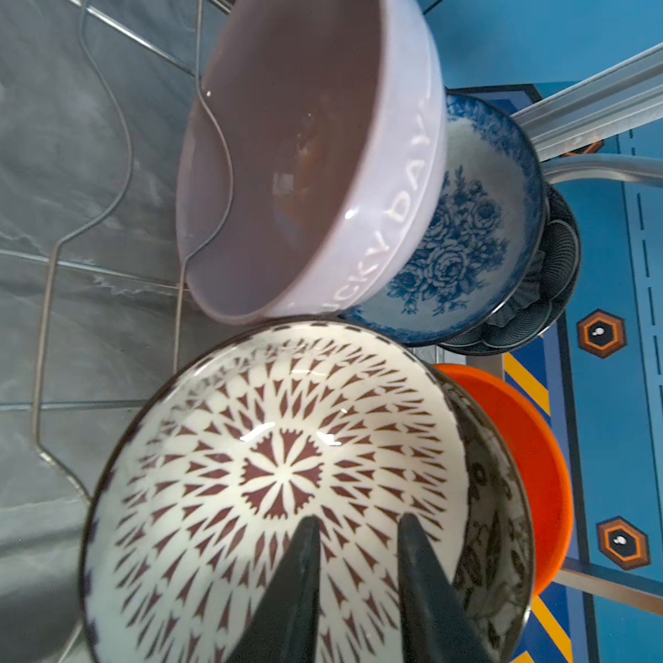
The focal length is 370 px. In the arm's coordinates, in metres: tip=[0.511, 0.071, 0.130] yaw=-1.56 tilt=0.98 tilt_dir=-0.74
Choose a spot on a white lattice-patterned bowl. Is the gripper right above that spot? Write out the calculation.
White lattice-patterned bowl: pixel (243, 459)
Where the gripper would land: (236, 491)
Error right in the image ≈ 0.001 m
Error up in the image ≈ 0.010 m
Image right, in the arm's axes = (cos(yaw), sin(yaw)) = (cos(-1.56), sin(-1.56)) = (0.011, -1.000)
Image up, in the arm's axes = (-sin(yaw), cos(yaw)) = (1.000, 0.011)
Move = error right · image right + error up · image up = 0.001 · (0.011, -1.000) + 0.010 · (1.000, 0.011) = (0.010, -0.001) m
New position = tip + move = (0.511, 0.071) + (0.010, -0.001) = (0.521, 0.070) m
Distance to move = √(0.010² + (-0.001)²) = 0.010 m
Lined up (within 0.02 m)? 0.010 < 0.02, so yes
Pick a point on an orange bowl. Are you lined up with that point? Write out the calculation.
Orange bowl: pixel (536, 459)
Where the gripper would land: (236, 491)
Error right in the image ≈ 0.121 m
Error up in the image ≈ 0.006 m
Image right, in the arm's axes = (cos(yaw), sin(yaw)) = (cos(-1.56), sin(-1.56)) = (0.011, -1.000)
Image up, in the arm's axes = (-sin(yaw), cos(yaw)) = (1.000, 0.011)
Move = error right · image right + error up · image up = 0.121 · (0.011, -1.000) + 0.006 · (1.000, 0.011) = (0.007, -0.121) m
New position = tip + move = (0.511, 0.071) + (0.007, -0.121) = (0.518, -0.050) m
Distance to move = √(0.007² + (-0.121)²) = 0.121 m
Lined up (within 0.02 m)? 0.121 ≥ 0.02, so no
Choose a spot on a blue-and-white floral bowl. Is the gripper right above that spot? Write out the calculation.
Blue-and-white floral bowl: pixel (472, 241)
Where the gripper would land: (236, 491)
Error right in the image ≈ 0.112 m
Error up in the image ≈ 0.115 m
Image right, in the arm's axes = (cos(yaw), sin(yaw)) = (cos(-1.56), sin(-1.56)) = (0.011, -1.000)
Image up, in the arm's axes = (-sin(yaw), cos(yaw)) = (1.000, 0.011)
Move = error right · image right + error up · image up = 0.112 · (0.011, -1.000) + 0.115 · (1.000, 0.011) = (0.116, -0.111) m
New position = tip + move = (0.511, 0.071) + (0.116, -0.111) = (0.627, -0.040) m
Distance to move = √(0.116² + (-0.111)²) = 0.161 m
Lined up (within 0.02 m)? 0.161 ≥ 0.02, so no
